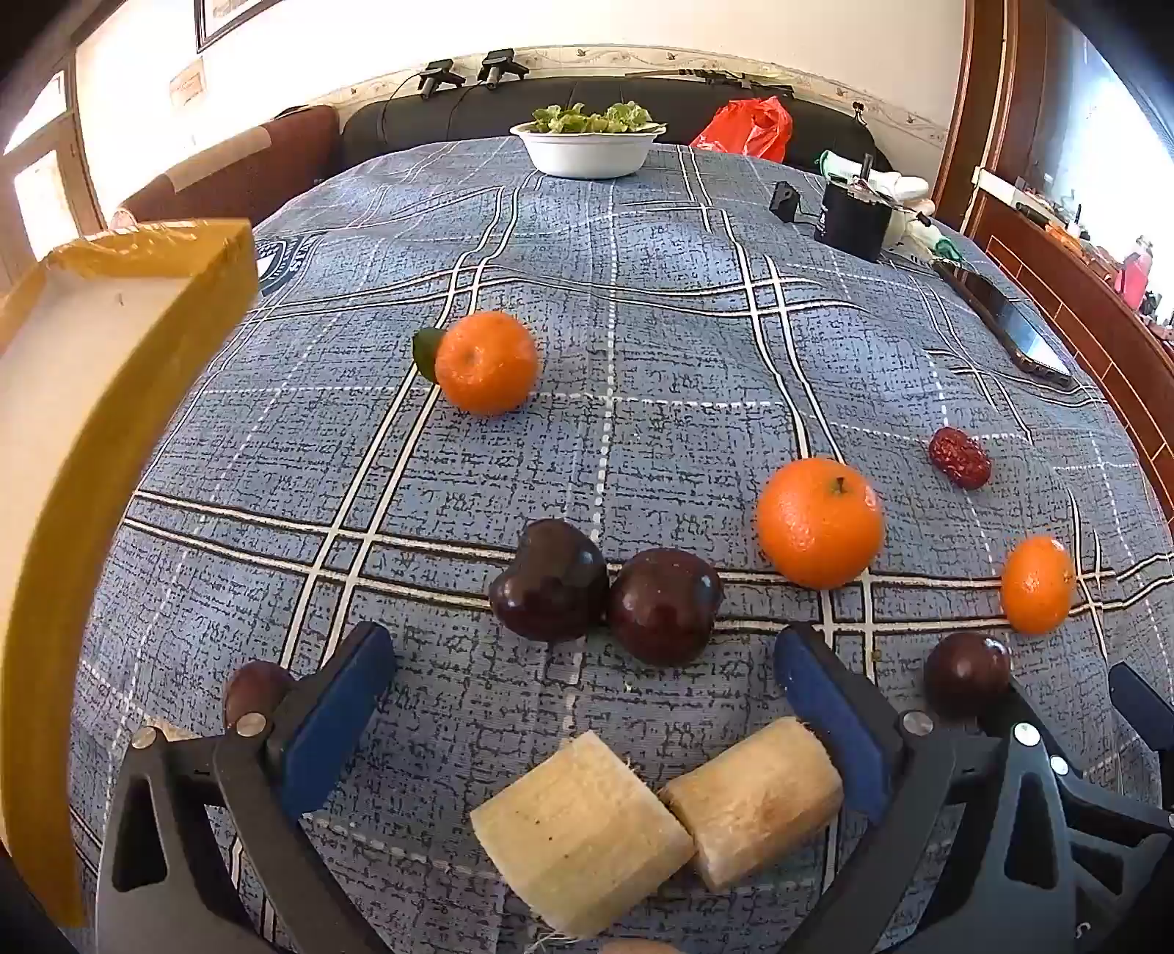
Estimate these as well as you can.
The small pale fruit chunk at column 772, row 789 lies, in relation to the dark plum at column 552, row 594, on the right side of it in the image.
Vertical direction in the photo, the dark plum to the small pale fruit chunk: down.
toward the small pale fruit chunk, the camera-relative depth direction for the dark plum: closer
